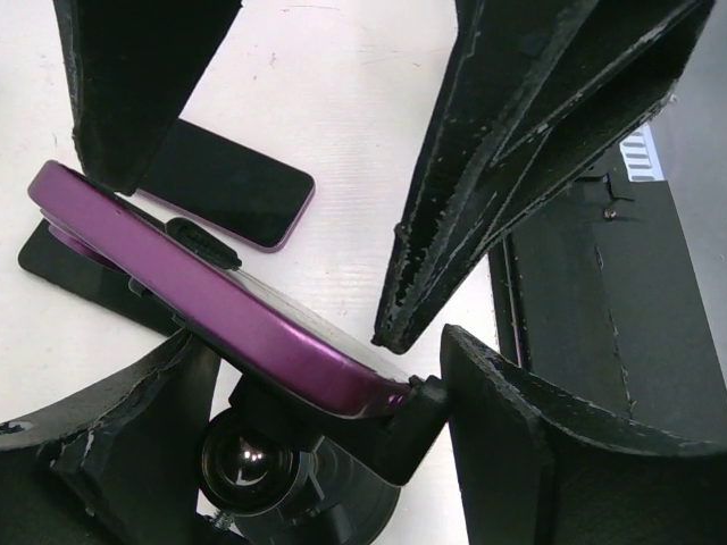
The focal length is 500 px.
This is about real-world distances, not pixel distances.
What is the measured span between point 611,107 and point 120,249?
10.2cm

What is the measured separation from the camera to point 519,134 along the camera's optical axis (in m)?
0.084

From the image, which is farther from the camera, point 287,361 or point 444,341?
point 444,341

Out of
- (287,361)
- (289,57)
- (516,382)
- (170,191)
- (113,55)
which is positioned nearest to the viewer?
(287,361)

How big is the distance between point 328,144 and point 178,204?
0.128 m

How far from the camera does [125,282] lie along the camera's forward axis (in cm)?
34.7

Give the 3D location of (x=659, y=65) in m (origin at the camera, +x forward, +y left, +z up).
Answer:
(0.108, -0.063, 0.044)

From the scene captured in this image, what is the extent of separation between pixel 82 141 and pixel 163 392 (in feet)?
0.250

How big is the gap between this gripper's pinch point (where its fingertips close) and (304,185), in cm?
24.9

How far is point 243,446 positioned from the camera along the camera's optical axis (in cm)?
11.5

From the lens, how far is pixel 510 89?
0.239ft

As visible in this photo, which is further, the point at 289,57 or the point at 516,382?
the point at 289,57

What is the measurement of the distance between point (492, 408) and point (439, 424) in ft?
0.049

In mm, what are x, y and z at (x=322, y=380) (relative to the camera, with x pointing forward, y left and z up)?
(73, 6, -16)

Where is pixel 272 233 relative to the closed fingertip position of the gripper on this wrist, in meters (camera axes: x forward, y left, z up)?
(0.216, 0.059, 0.049)

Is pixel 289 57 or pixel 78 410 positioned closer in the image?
pixel 78 410

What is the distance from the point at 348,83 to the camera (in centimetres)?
42.7

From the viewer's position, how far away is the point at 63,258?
1.151 ft

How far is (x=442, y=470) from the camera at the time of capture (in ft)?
1.031

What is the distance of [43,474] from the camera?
55 mm

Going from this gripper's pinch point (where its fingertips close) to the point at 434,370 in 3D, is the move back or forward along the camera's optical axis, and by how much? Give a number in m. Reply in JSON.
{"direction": "forward", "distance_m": 0.188}

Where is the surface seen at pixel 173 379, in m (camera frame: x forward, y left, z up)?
(0.098, 0.039, -0.022)

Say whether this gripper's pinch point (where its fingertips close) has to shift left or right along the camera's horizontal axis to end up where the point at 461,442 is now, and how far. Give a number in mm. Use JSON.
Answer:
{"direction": "right", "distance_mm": 33}

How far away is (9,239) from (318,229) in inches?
9.35

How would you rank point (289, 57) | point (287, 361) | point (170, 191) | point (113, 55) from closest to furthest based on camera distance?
point (287, 361) → point (113, 55) → point (170, 191) → point (289, 57)

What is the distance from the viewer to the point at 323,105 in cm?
41.7

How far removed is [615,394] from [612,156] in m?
0.194
